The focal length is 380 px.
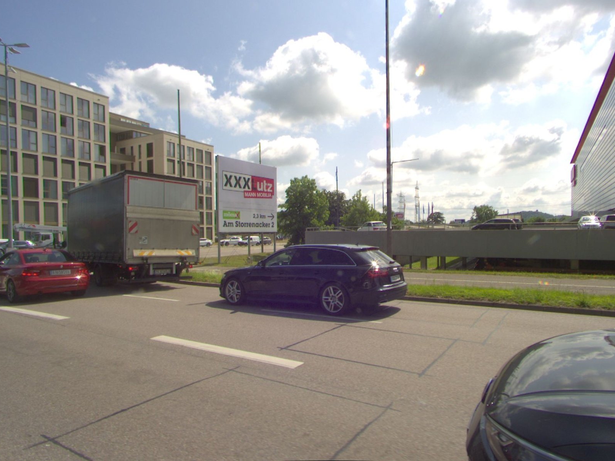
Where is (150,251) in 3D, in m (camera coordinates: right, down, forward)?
(-5.11, 0.65, 12.66)

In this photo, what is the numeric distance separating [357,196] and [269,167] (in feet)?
88.0

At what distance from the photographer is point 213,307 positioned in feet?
29.7

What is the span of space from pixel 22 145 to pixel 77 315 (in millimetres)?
65971

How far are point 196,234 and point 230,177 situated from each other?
922 cm

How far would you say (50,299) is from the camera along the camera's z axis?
11.0 metres

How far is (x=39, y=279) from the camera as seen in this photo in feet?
34.3

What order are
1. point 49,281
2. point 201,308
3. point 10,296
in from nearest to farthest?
point 201,308, point 49,281, point 10,296

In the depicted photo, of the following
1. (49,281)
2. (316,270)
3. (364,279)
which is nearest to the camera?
(364,279)

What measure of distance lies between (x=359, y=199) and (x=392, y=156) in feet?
113

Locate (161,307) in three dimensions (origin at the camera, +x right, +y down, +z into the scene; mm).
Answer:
(-3510, 1793, 9294)

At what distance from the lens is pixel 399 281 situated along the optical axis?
8014 millimetres

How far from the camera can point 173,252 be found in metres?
13.2

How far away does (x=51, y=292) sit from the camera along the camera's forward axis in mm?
12409

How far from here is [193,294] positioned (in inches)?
461

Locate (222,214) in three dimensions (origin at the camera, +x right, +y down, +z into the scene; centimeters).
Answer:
(-485, -88, 2204)

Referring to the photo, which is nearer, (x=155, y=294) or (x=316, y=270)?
(x=316, y=270)

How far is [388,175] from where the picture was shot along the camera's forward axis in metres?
15.3

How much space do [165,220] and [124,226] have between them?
1286mm

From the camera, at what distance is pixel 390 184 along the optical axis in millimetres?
15316

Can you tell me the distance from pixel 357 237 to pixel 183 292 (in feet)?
52.1

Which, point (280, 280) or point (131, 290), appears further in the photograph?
point (131, 290)

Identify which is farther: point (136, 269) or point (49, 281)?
point (136, 269)
